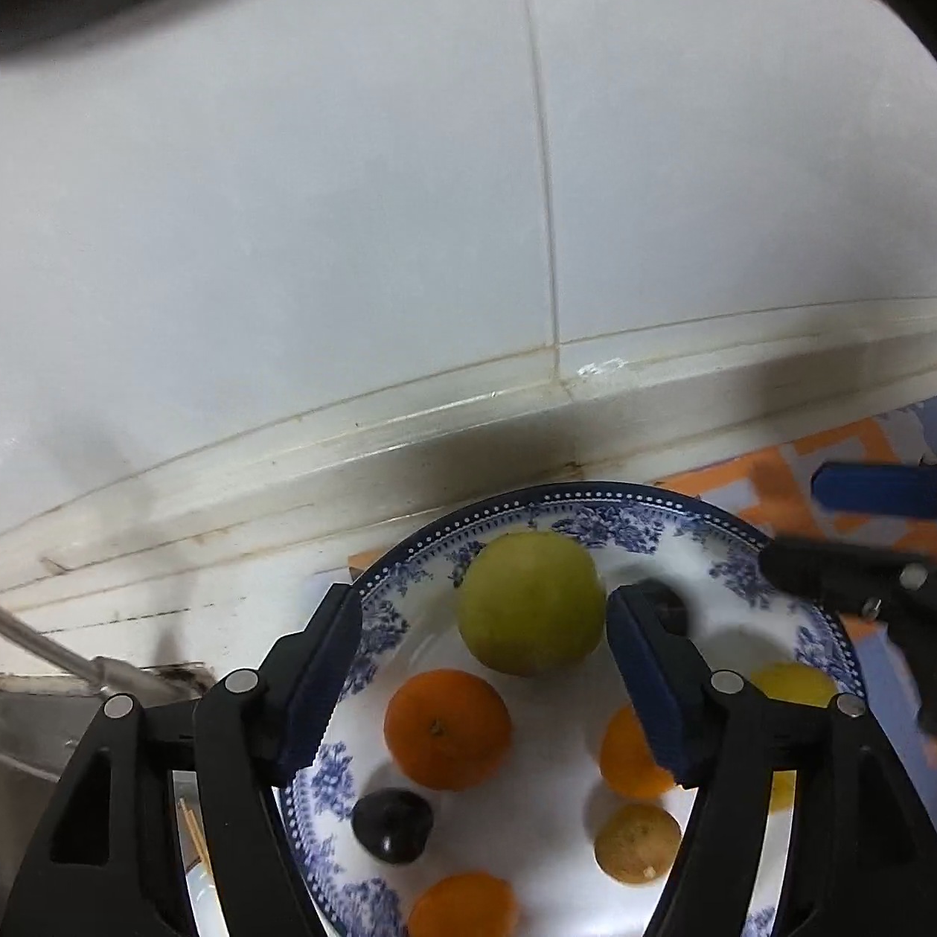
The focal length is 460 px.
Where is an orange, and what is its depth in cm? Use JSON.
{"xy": [449, 730], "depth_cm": 11.8}
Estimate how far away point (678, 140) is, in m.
0.116
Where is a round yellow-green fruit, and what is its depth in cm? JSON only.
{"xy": [528, 599], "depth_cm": 12.8}
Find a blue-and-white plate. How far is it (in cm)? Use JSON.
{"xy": [528, 827], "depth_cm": 11.9}
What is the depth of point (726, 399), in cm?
20.2
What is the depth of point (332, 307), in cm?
14.4
